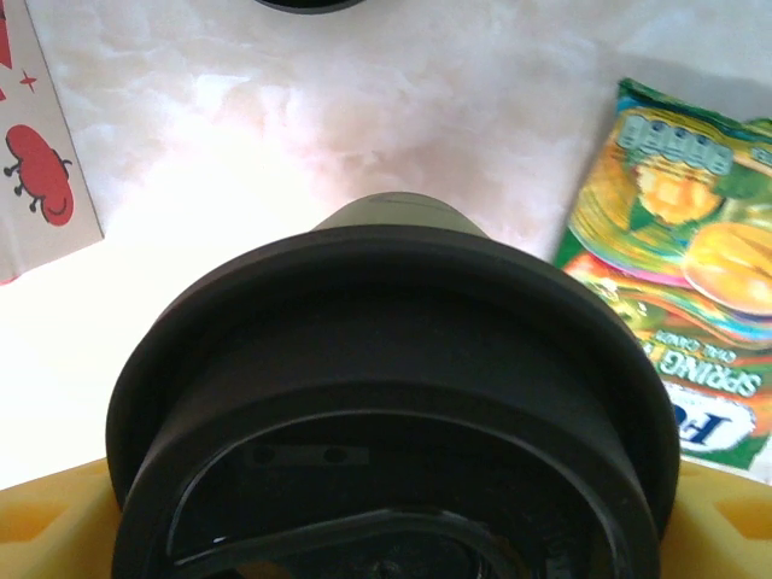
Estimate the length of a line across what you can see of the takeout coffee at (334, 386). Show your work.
Real size ~ 8.4 cm
Endpoints: (116, 386), (662, 386)
Apparent size = 662 - 116 = 546 px
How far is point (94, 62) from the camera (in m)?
0.190
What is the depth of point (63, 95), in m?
0.194
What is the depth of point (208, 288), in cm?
6.9
